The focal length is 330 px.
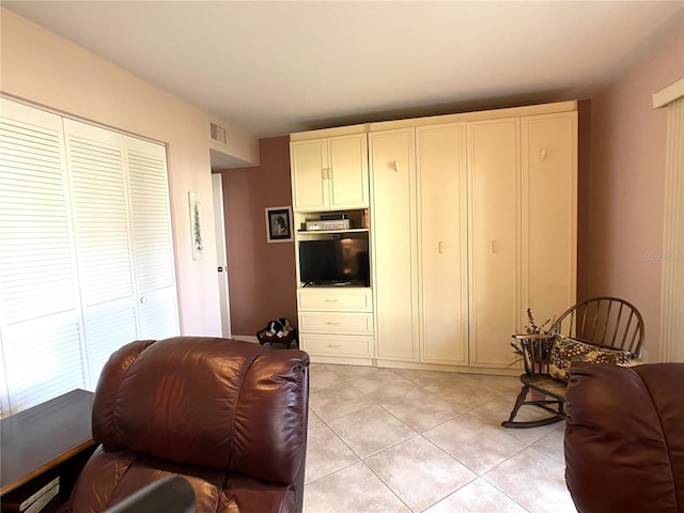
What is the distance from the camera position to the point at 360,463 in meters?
1.95

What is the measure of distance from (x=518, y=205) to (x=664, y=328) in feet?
4.29

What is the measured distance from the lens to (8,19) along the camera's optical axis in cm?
162

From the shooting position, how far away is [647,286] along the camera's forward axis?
7.87 feet

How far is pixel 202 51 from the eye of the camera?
2062 mm

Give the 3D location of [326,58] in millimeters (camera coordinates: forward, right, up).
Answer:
(2186, -102, 1311)

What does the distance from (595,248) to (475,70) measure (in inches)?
80.5

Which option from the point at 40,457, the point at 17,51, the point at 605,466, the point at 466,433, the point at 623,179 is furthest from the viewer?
the point at 623,179

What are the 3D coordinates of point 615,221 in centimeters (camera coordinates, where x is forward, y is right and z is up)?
(280, 231, 29)

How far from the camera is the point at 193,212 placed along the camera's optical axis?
9.53 feet

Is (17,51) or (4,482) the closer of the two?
(4,482)

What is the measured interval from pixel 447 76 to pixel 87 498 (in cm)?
302

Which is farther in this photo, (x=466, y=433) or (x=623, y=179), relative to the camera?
(x=623, y=179)

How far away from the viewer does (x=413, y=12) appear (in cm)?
175

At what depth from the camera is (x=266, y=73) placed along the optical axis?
7.77 feet

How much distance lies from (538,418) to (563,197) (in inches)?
70.8

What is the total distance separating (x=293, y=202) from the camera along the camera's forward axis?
3451 millimetres

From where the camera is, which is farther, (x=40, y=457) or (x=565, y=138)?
(x=565, y=138)

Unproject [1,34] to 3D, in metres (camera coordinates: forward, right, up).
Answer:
(1.60, -1.65, 1.07)

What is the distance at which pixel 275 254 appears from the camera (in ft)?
13.6

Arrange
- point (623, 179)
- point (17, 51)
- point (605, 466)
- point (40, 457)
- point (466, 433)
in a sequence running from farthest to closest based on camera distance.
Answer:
point (623, 179), point (466, 433), point (17, 51), point (40, 457), point (605, 466)

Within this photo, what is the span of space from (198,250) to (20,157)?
1.39 metres

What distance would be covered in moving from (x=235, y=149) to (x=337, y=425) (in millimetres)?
2893
